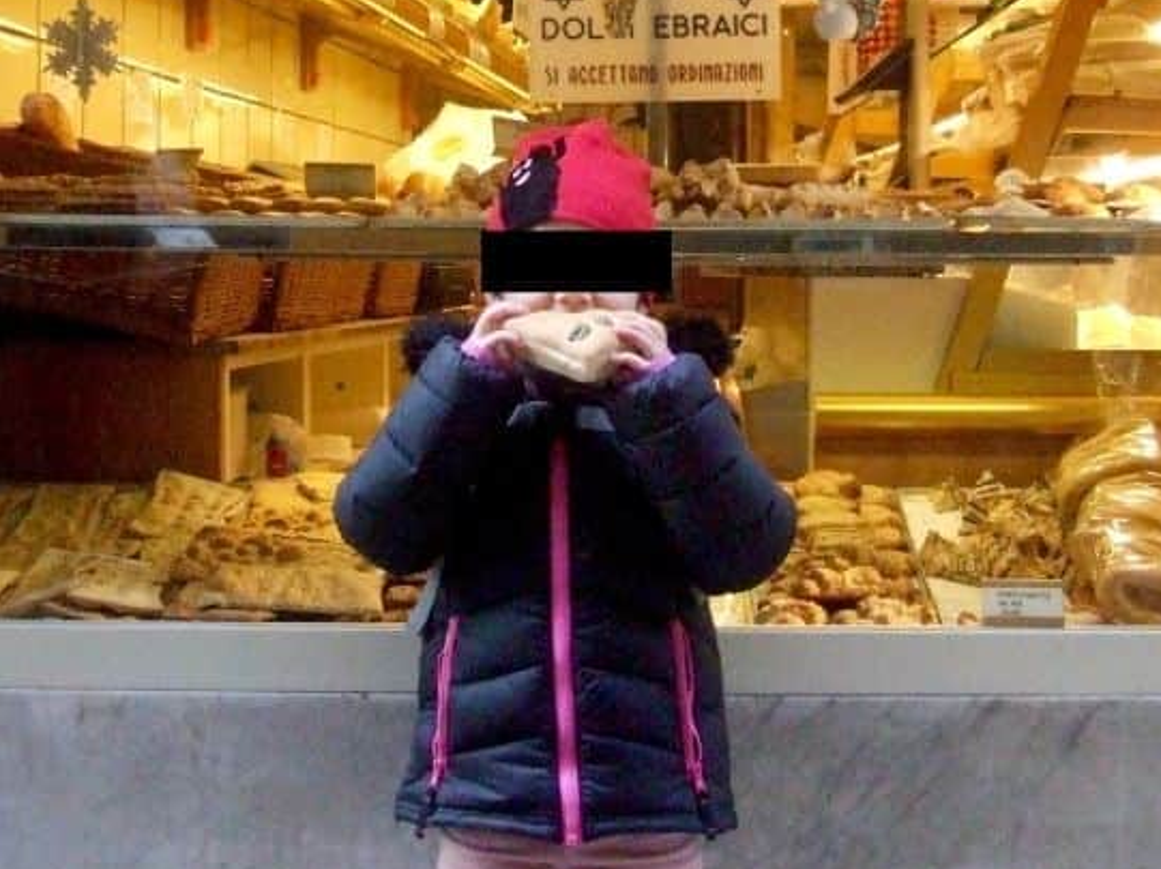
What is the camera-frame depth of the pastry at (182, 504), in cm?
230.5
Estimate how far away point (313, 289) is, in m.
2.24
